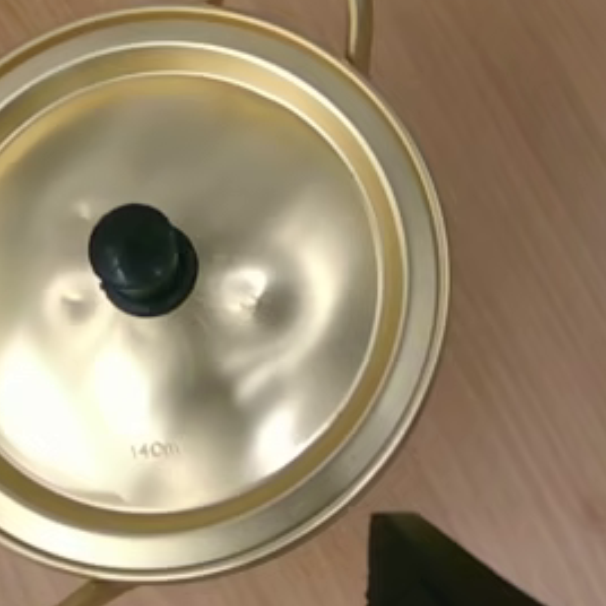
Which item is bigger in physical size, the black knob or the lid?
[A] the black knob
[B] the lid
[B]
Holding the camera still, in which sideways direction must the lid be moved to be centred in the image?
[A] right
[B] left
[A]
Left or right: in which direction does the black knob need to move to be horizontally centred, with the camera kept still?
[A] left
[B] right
[B]
